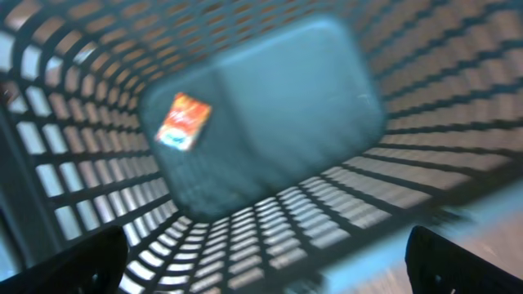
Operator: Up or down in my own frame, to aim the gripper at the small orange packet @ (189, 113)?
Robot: down
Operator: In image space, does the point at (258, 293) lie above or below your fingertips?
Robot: below
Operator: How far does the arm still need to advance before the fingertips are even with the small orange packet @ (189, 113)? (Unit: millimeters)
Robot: 295 millimeters
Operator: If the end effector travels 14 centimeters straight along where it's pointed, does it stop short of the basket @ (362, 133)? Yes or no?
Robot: yes
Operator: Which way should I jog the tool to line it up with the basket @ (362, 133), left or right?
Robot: right
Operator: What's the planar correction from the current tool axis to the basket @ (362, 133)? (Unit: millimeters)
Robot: 159 millimeters right / 94 millimeters down
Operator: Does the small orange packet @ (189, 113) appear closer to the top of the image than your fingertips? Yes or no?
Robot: yes
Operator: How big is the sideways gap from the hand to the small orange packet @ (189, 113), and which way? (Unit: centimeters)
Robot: 10.6 centimeters left
